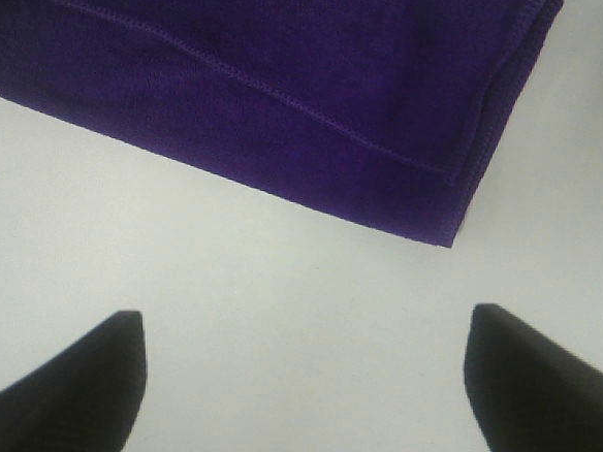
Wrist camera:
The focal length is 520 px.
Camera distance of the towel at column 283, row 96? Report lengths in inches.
About 9.5 inches from the camera.
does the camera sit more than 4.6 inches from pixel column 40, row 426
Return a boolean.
False
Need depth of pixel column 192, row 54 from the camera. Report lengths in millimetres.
239 millimetres from the camera.
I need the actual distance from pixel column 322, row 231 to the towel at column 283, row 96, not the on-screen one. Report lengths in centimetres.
About 7.2 centimetres apart.
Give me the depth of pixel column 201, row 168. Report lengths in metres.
Around 0.267 metres.
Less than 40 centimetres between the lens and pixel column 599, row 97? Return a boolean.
True
